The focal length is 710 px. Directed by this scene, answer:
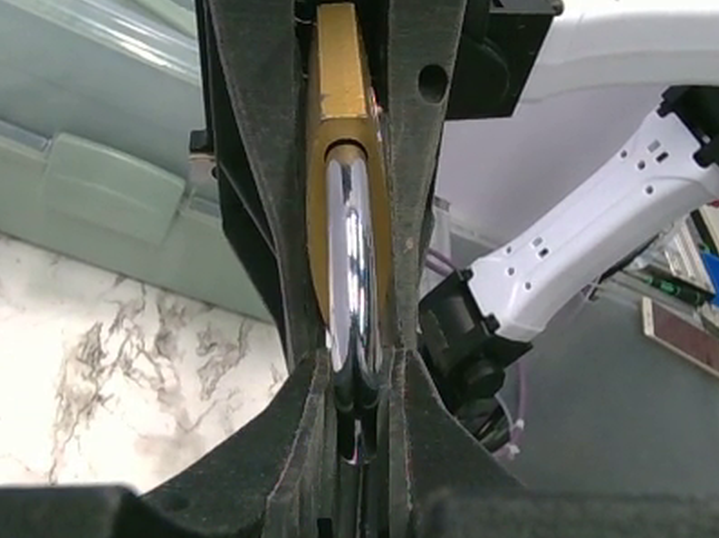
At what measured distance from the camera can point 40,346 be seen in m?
0.53

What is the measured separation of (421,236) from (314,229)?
49 mm

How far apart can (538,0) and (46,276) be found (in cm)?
43.6

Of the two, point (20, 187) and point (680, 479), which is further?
point (680, 479)

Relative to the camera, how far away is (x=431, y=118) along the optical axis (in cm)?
17.9

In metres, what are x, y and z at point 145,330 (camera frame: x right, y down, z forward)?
(-0.170, 0.049, 0.577)

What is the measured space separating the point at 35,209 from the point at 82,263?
0.223ft

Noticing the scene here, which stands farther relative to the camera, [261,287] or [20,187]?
[20,187]

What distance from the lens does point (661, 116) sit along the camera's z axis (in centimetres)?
46.7

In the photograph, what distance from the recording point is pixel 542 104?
0.77 meters

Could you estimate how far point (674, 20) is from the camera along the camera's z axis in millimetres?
333

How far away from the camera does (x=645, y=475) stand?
2.410 ft

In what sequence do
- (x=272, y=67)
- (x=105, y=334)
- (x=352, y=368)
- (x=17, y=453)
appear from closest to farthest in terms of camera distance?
(x=352, y=368) < (x=272, y=67) < (x=17, y=453) < (x=105, y=334)

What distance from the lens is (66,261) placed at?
58.5 centimetres

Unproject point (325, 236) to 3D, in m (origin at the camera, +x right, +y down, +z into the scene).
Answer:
(-0.007, -0.006, 0.142)

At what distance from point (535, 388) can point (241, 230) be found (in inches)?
23.35

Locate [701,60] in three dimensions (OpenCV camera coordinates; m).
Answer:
(0.177, -0.108, 0.358)

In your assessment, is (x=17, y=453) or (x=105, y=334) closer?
(x=17, y=453)

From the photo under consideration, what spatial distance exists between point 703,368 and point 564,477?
0.35 meters

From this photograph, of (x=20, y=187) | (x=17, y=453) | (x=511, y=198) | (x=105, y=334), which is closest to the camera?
(x=17, y=453)

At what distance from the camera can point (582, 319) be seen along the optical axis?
868 millimetres

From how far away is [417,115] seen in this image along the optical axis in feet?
0.58

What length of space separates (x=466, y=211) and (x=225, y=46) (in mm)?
738
